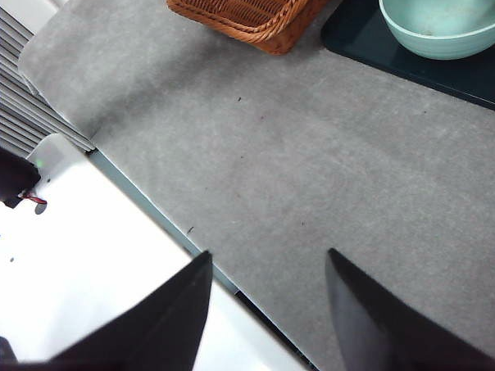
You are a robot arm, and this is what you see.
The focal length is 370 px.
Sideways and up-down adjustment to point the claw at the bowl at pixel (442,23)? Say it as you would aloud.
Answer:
One hundred sixty-eight millimetres to the right / seventy-eight millimetres up.
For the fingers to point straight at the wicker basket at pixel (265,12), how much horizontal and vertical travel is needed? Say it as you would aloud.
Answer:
Three millimetres to the left / ninety-two millimetres up.
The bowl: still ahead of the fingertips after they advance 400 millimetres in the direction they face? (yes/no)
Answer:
No.
